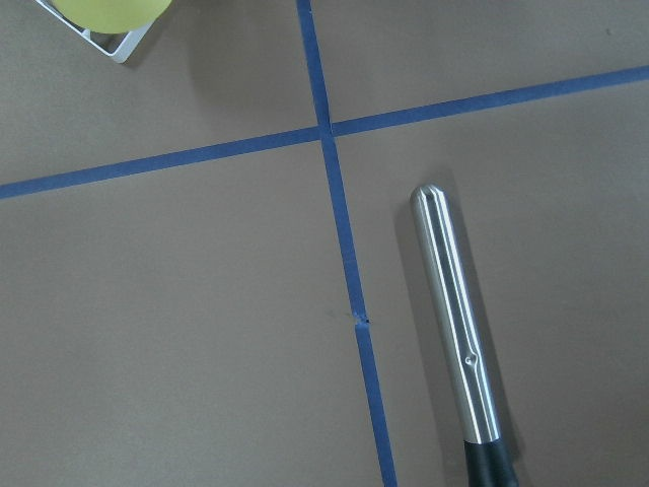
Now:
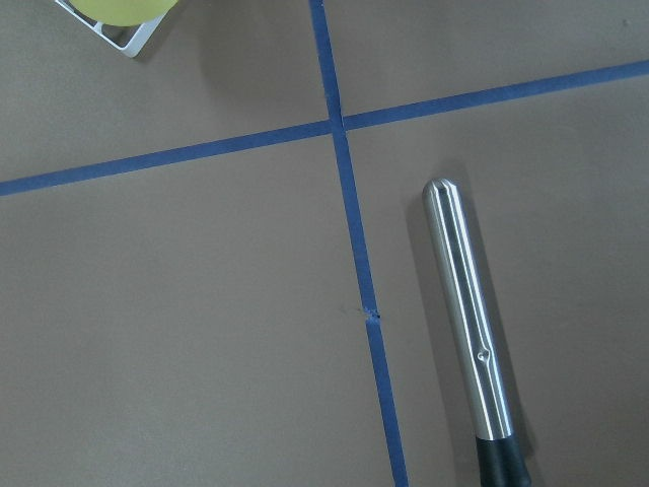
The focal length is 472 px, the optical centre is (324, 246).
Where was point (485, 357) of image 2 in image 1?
[472, 361]
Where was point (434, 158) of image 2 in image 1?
[422, 164]
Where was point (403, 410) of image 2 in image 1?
[391, 414]
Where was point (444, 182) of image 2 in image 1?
[432, 188]
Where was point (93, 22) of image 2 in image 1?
[81, 29]
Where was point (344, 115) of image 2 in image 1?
[332, 121]
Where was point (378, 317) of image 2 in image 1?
[367, 321]
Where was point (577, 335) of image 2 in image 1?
[563, 338]
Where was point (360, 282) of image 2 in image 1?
[349, 287]
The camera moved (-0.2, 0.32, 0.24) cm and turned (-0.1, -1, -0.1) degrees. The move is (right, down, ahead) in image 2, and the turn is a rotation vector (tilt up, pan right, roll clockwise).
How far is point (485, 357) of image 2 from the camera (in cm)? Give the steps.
Match in image 1: (472, 361)
Lens distortion: small
With the camera's turn undone = (472, 361) rotated by (0.1, 1, 0.1) degrees = (481, 361)
Parallax in x = 481 − 485 = -4 px, too small to triangulate
Depth ≈ 31.2 cm
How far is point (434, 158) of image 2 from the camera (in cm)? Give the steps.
Match in image 1: (422, 164)
Lens distortion: small
With the camera's turn undone = (422, 164) rotated by (0.1, 1, 0.1) degrees = (431, 163)
Parallax in y = 163 − 158 = 5 px, too small to triangulate
Depth ≈ 32.9 cm
